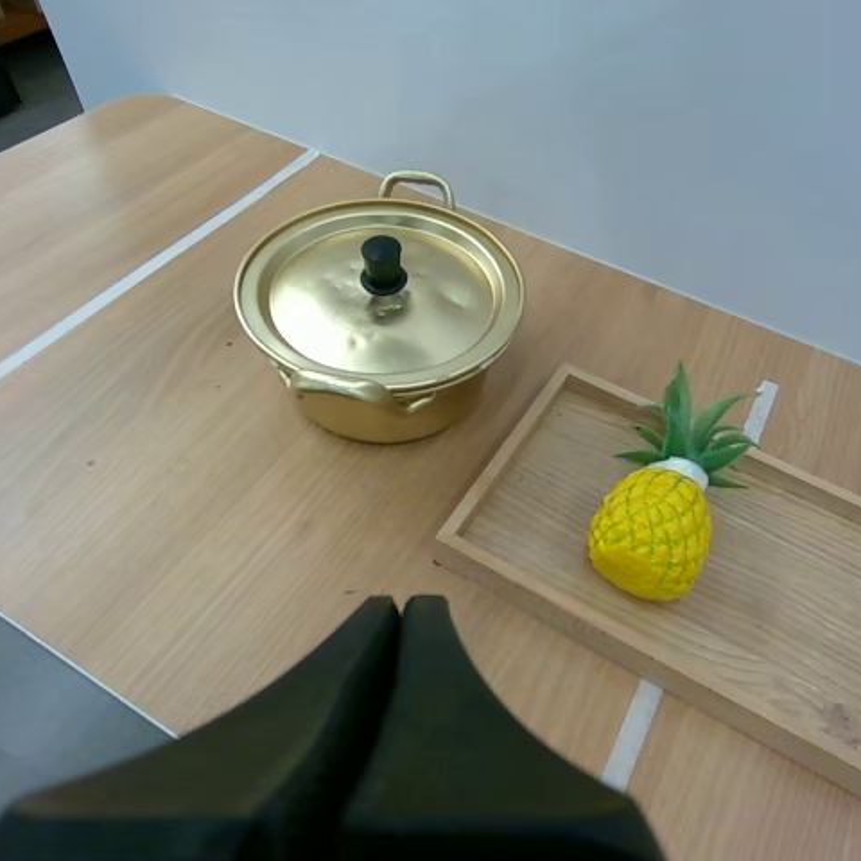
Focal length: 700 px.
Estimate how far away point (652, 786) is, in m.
0.322
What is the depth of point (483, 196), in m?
0.589
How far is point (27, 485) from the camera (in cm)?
39.7
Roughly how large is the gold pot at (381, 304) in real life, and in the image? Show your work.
Physical size ≈ 16.7 cm
Opposite edges: (318, 208), (464, 415)
Size in pixels = sqrt((464 - 318)^2 + (415 - 208)^2) = 253 px
